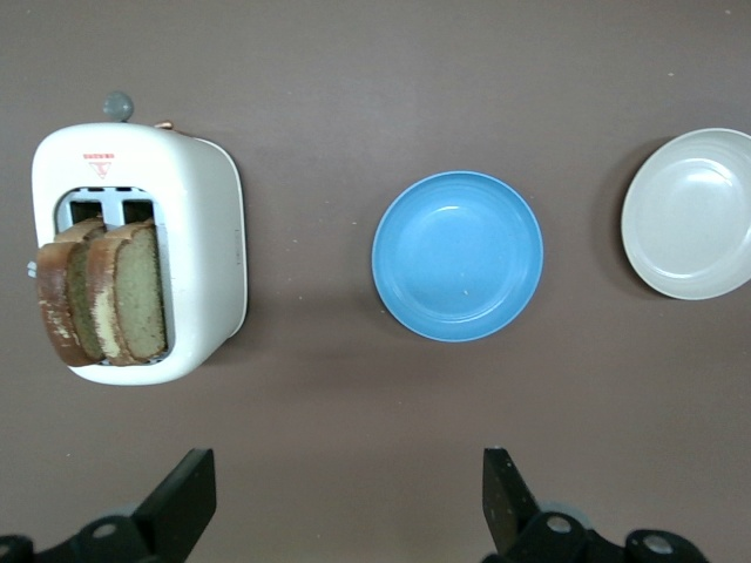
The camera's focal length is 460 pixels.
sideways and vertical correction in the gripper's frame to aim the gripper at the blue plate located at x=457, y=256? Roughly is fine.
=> Right by 10 centimetres and up by 6 centimetres
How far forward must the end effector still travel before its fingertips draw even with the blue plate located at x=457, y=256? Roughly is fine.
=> 38 centimetres
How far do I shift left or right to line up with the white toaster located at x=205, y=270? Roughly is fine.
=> Left by 14 centimetres
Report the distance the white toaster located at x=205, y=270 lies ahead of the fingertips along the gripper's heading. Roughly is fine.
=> 24 centimetres
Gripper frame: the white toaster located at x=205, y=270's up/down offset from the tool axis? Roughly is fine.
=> Up by 6 centimetres
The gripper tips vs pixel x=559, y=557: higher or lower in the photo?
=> Higher
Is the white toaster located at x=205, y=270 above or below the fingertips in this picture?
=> Above
